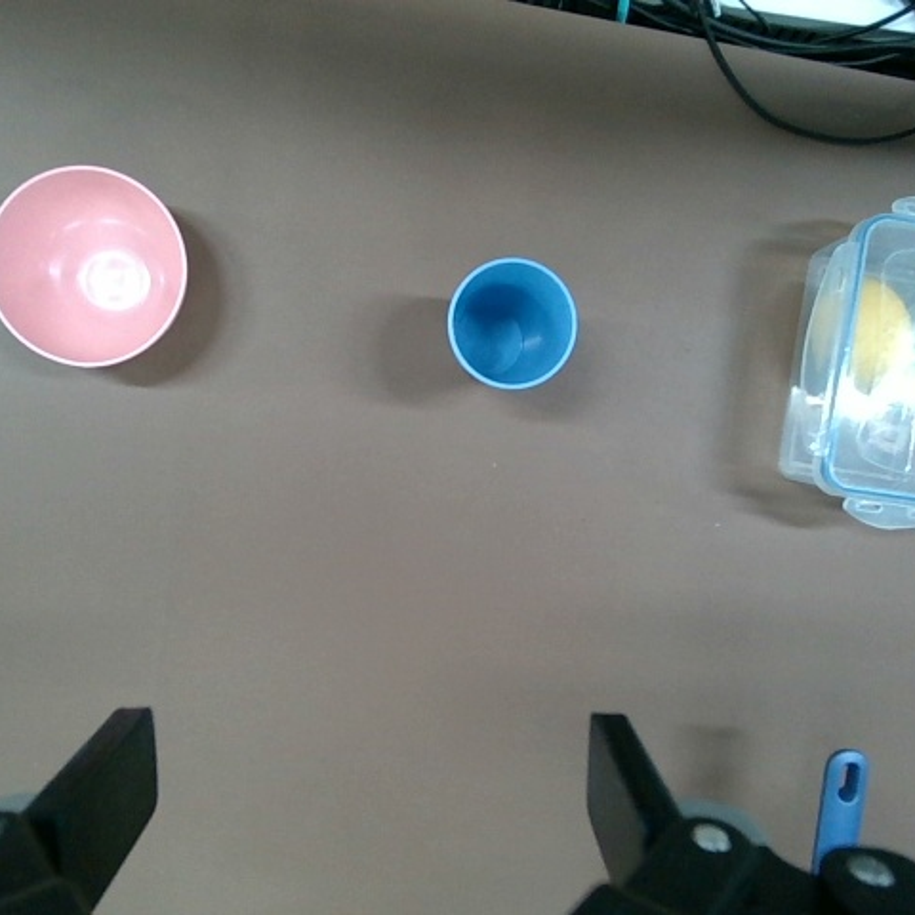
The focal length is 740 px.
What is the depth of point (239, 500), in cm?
56.7
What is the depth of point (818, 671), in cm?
60.8
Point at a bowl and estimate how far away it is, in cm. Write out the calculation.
Location: (82, 252)
Endpoints: (84, 166), (84, 366)
Apparent span = 366 − 166 = 200 px
Physical span ≈ 13.6 cm
Depth = focal length × physical span / apparent span = 740 × 13.6 / 200 = 50.3 cm
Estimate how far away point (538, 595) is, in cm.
58.7
